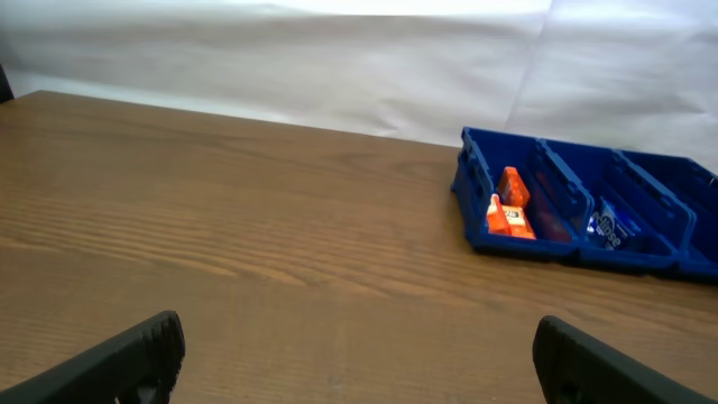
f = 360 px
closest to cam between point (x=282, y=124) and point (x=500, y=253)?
Point (x=500, y=253)
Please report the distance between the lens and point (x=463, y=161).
~45.0 cm
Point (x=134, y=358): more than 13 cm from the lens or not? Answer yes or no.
No
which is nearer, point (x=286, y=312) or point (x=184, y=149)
Point (x=286, y=312)
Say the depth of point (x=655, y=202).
~38.3 cm
